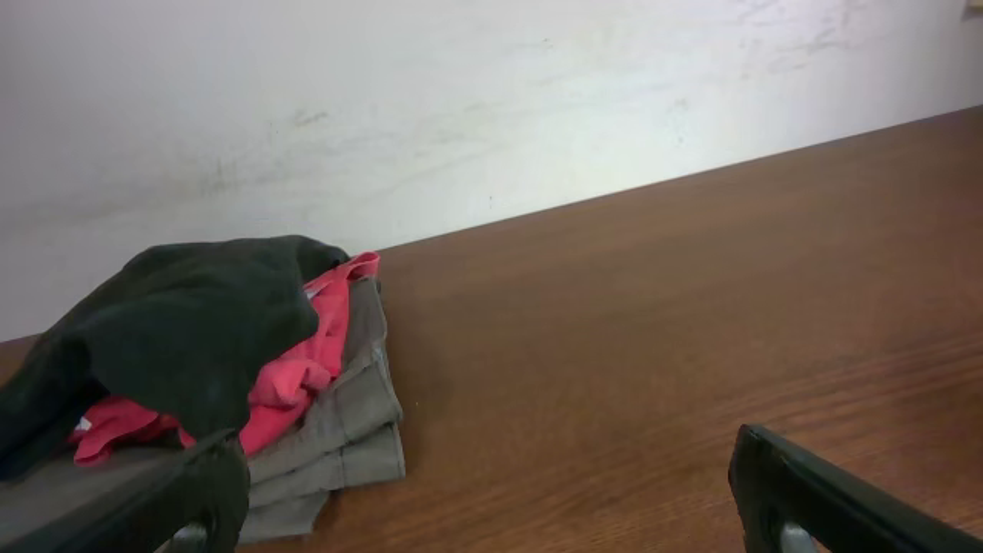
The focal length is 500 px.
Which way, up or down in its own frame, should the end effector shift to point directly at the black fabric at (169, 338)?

Shift down.

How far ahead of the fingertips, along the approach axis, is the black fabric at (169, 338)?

About 156 mm, forward only.

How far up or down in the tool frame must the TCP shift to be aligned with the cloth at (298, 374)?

You'd move 117 mm down.

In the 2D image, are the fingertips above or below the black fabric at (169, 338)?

The fingertips appear below the black fabric at (169, 338) in the 2D image.

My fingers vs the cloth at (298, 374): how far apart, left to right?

About 120 mm to the left.

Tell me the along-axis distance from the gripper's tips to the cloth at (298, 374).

Something like 179 mm.

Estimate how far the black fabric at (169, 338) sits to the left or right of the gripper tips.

I'd say 176 mm to the left.

